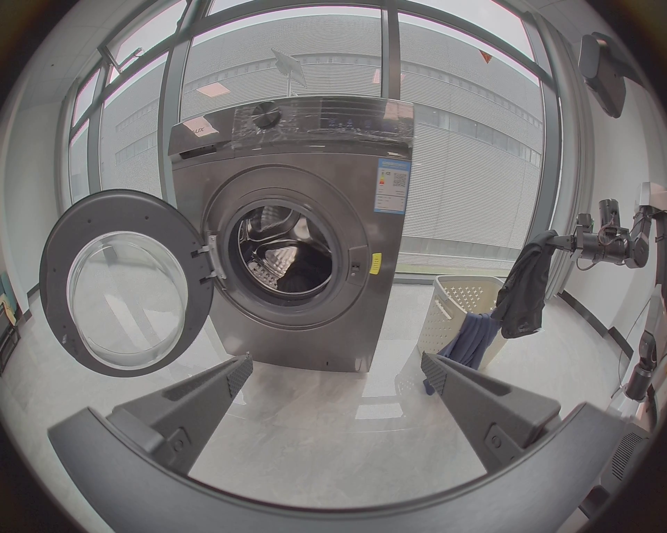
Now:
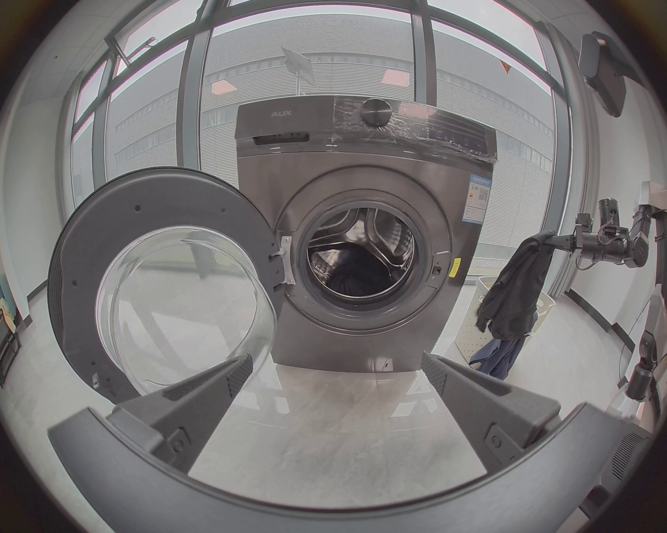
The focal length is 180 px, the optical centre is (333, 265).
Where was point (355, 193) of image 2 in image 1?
[259, 193]
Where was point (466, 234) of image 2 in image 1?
[384, 227]
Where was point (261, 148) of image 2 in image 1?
[186, 161]
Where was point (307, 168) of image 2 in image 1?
[218, 175]
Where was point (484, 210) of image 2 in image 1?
[404, 199]
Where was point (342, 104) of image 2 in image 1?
[240, 113]
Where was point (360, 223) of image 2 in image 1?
[302, 222]
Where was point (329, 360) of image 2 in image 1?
[272, 354]
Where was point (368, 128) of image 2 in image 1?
[261, 131]
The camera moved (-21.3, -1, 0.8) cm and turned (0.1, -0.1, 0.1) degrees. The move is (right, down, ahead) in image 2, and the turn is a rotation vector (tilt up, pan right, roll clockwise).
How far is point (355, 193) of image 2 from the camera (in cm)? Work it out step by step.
Same point in image 1: (259, 193)
Lens distortion: too large to triangulate
Depth by eye ~ 36.5 cm
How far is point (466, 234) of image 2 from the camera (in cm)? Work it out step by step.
Same point in image 1: (384, 227)
Lens distortion: too large to triangulate
Depth by eye ~ 37.5 cm
